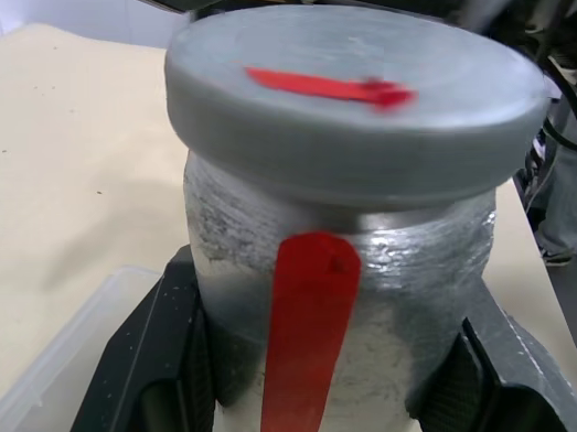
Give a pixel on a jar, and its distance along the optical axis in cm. (x=339, y=322), 5.6 centimetres
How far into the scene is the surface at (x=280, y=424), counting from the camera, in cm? 6.7
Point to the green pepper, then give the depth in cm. Not visible.
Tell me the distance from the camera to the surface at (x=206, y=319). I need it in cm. 6.8
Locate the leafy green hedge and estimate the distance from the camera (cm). Not in frame.
